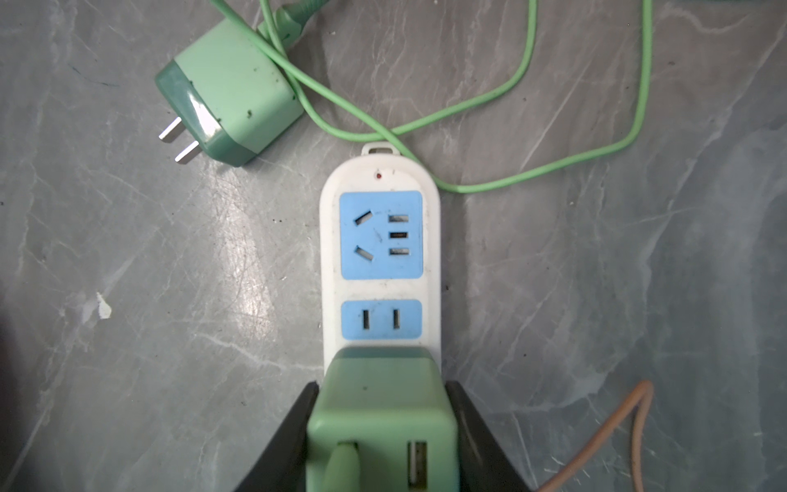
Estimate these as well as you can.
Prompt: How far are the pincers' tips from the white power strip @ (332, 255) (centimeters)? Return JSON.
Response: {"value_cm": 5.4}

